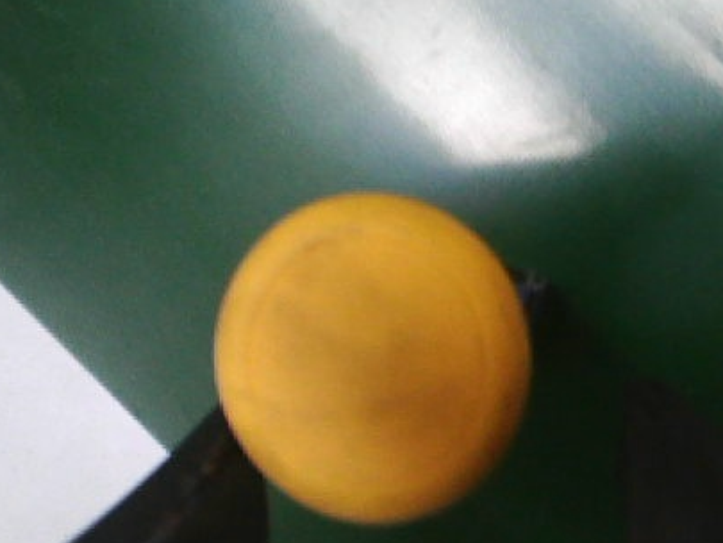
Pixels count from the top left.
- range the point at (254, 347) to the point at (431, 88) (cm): 9
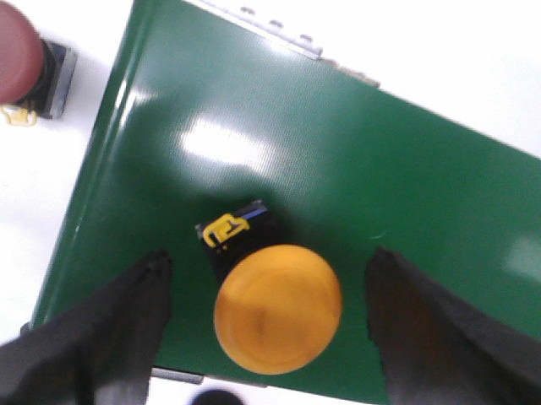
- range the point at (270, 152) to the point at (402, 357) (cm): 11
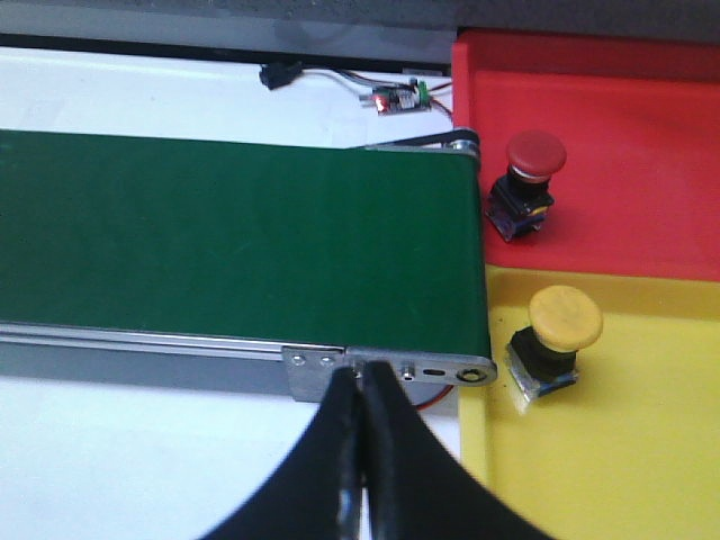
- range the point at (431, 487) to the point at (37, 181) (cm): 37
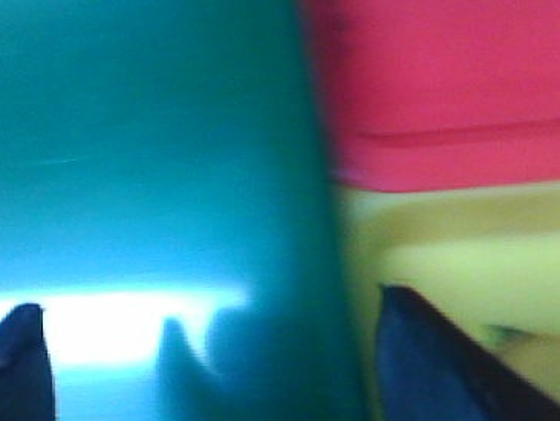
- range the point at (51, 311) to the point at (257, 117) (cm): 7
